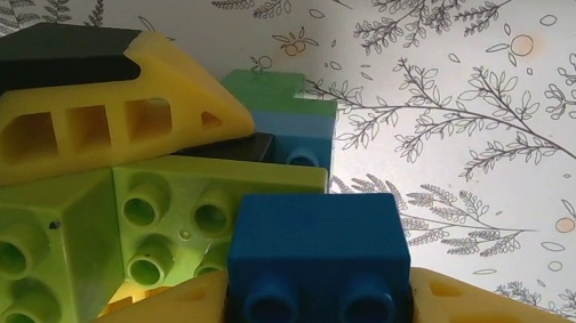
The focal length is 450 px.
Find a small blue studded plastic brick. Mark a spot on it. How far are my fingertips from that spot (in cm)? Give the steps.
Where the fingertips would meet: at (317, 291), depth: about 9.3 cm
Small blue studded plastic brick: at (318, 248), depth: about 7.9 cm
Forward = object depth - fingertip depth = 7.9 - 9.3 = -1.4 cm
Right of the fingertips: about 0.0 cm
Down from the fingertips: about -1.3 cm
Distance = sqrt(forward^2 + right^2 + down^2) = sqrt((-1.4)^2 + 0.0^2 + (-1.3)^2) = 1.9 cm
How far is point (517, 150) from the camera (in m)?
0.199
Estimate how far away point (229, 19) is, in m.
0.192
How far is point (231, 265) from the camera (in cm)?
7.8
